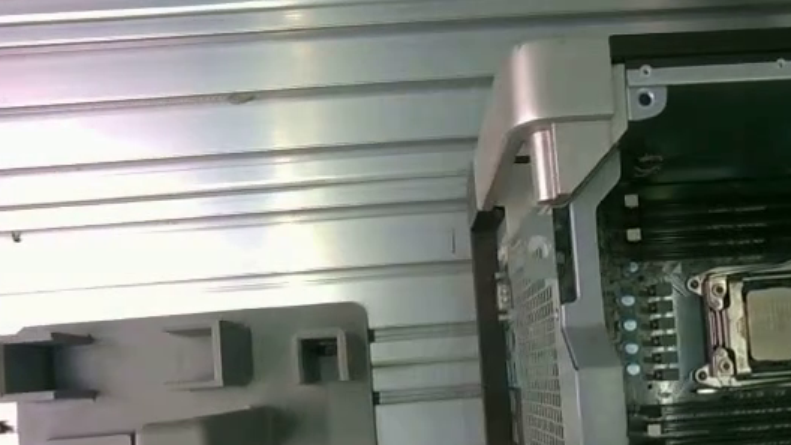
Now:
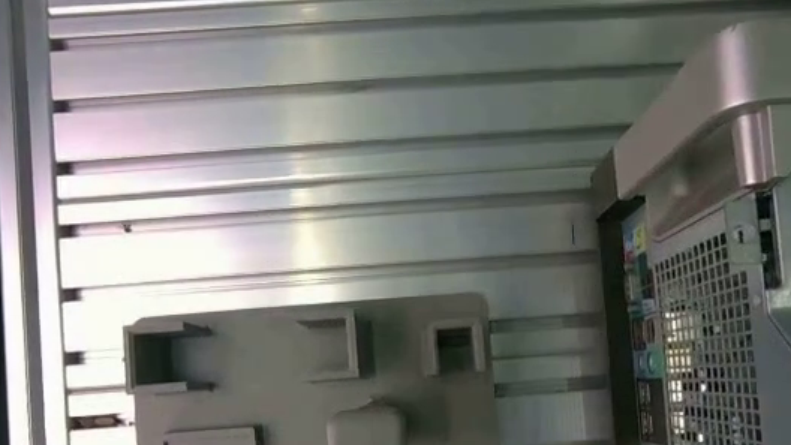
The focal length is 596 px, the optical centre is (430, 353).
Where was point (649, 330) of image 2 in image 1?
[512, 339]
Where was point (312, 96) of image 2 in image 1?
[198, 108]
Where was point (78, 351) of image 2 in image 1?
out of view
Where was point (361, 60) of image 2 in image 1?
[247, 73]
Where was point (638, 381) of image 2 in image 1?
[510, 389]
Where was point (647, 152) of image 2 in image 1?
[487, 165]
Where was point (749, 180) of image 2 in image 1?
[542, 196]
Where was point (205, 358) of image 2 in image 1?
[89, 366]
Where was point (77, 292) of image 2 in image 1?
out of view
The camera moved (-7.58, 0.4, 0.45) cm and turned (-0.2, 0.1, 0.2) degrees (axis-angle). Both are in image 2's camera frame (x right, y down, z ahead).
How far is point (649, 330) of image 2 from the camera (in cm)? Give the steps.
In image 1: (512, 339)
Lens distortion: small
Corrected for the turn = (512, 339) rotated by (0.2, -0.1, -0.2) degrees = (511, 337)
Disparity in x = 511 - 649 = -138 px
Pixels from centre = 511 - 430 = 81 px
Depth = (focal length * move right - pixels from centre * move ahead) / disparity = (596 * (-7.58) - 81 * 0.45) / (-138) = (-4517.68 - 36.45) / (-138) = -4554.13 / (-138) = 33.0 cm
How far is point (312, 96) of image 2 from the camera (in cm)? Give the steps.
In image 1: (198, 108)
Lens distortion: small
Corrected for the turn = (198, 108) rotated by (0.2, -0.1, -0.2) degrees = (196, 106)
Disparity in x = 196 - 312 = -116 px
Pixels from centre = 196 - 430 = -234 px
Depth = (focal length * move right - pixels from centre * move ahead) / disparity = (596 * (-7.58) - (-234) * 0.45) / (-116) = (-4517.68 - (-105.3)) / (-116) = -4412.38 / (-116) = 38.0 cm
